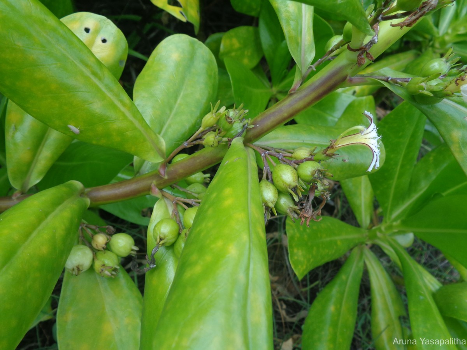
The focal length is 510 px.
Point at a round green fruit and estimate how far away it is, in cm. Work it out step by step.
Location: (79, 259)
Edges: (70, 273), (87, 247)
Size in the image = sqrt((87 - 70)**2 + (273 - 247)**2) = 31 px
True size ~ 1.3 cm
Depth = focal length * true size / size in the image = 510 * 1.3 / 31 = 21.4 cm
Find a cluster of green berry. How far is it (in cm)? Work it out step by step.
Location: (100, 254)
Edges: (65, 265), (134, 243)
Size in the image = sqrt((134 - 65)**2 + (265 - 243)**2) = 72 px
True size ~ 3.1 cm
Depth = focal length * true size / size in the image = 510 * 3.1 / 72 = 22.0 cm
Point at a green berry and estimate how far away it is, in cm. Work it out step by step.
Location: (285, 179)
Edges: (278, 164), (297, 200)
Size in the image = sqrt((297 - 278)**2 + (200 - 164)**2) = 41 px
True size ~ 1.4 cm
Depth = focal length * true size / size in the image = 510 * 1.4 / 41 = 17.4 cm
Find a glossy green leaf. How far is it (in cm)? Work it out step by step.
Location: (34, 132)
Edges: (11, 181), (110, 20)
Size in the image = sqrt((110 - 11)**2 + (181 - 20)**2) = 189 px
True size ~ 8.3 cm
Depth = focal length * true size / size in the image = 510 * 8.3 / 189 = 22.4 cm
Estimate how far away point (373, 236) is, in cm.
31.4
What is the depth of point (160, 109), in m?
0.235
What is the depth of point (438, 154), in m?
0.297
